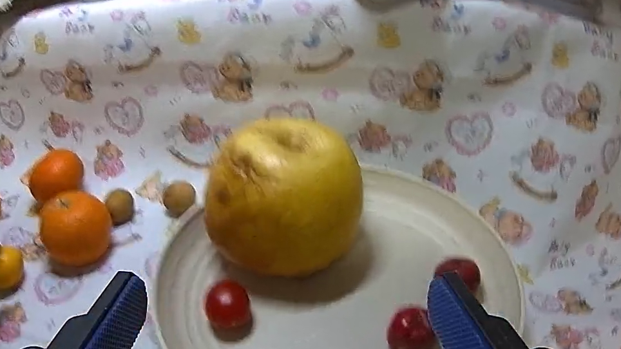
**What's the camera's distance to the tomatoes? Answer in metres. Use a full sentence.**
The distance from the camera to the tomatoes is 0.18 m.

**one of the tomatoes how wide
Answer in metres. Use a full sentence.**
For one of the tomatoes, the width is 0.02 m.

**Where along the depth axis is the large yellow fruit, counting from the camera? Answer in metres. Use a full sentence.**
Judging by eye, the large yellow fruit is 0.18 m from the camera.

